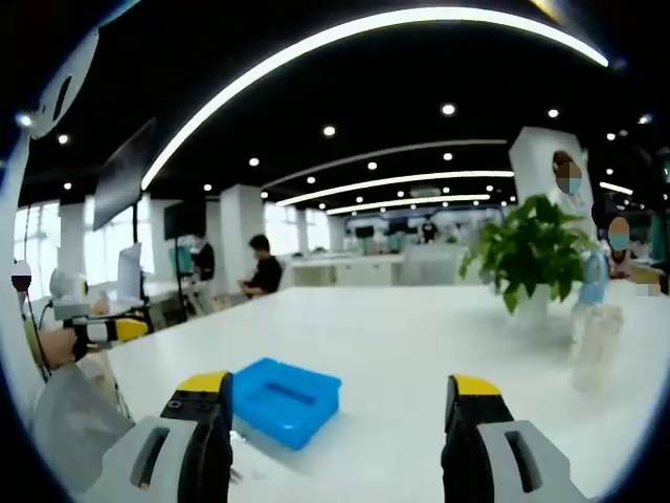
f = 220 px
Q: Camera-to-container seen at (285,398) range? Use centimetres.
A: Somewhere near 32 cm.
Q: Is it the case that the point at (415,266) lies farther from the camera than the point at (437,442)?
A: Yep
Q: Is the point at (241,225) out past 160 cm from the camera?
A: Yep
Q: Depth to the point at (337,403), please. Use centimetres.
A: Approximately 29 cm.
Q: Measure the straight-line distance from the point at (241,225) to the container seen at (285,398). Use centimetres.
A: ~382 cm
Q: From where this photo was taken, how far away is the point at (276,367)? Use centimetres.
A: It's roughly 36 cm from the lens.
